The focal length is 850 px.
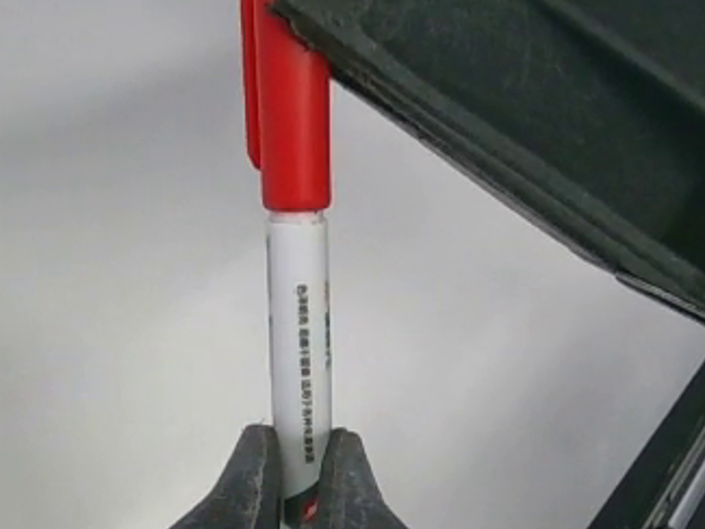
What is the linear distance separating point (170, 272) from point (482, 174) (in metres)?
0.231

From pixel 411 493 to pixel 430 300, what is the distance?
0.106 m

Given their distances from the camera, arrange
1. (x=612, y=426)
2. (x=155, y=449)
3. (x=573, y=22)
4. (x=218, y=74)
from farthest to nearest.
(x=612, y=426) > (x=218, y=74) > (x=155, y=449) > (x=573, y=22)

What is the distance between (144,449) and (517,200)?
20.8 centimetres

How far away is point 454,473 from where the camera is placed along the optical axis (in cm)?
37.7

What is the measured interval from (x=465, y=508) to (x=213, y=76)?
0.235m

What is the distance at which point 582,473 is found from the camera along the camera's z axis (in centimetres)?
42.5

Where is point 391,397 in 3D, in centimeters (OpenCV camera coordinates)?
(1.8, 6.0, 38.0)

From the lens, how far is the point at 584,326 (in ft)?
1.597

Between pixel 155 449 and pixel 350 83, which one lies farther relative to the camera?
pixel 155 449

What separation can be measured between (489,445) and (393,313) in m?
0.078

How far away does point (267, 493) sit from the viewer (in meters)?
0.110

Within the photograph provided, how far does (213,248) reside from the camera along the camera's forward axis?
36.7 centimetres

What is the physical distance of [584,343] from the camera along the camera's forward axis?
0.479 meters

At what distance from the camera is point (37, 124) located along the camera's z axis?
13.77 inches

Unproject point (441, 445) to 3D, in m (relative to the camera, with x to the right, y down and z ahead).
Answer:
(0.041, 0.083, 0.382)

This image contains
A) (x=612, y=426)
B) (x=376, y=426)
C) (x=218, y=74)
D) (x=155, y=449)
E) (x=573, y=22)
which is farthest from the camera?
(x=612, y=426)

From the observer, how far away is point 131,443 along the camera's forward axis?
0.301 metres

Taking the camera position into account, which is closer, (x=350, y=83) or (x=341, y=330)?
(x=350, y=83)

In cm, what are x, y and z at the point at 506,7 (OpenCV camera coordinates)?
(2.2, -3.7, 12.7)

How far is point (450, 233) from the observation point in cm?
46.0

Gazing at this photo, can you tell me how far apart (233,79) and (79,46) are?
0.248 ft
